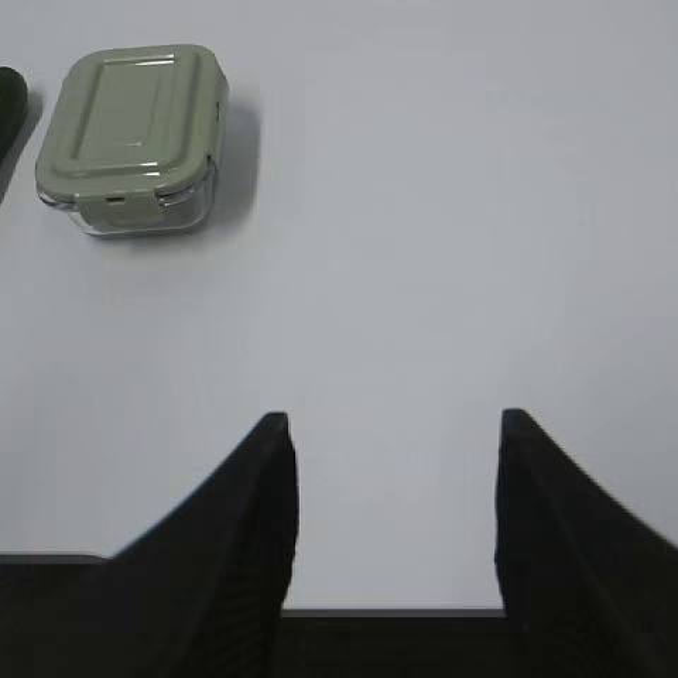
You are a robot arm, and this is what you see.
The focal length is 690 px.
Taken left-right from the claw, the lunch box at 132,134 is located 0.15 m to the left.
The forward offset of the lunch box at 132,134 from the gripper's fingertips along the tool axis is 0.33 m.
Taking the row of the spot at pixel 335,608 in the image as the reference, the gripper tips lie above it.
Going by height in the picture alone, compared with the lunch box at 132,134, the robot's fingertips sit lower.
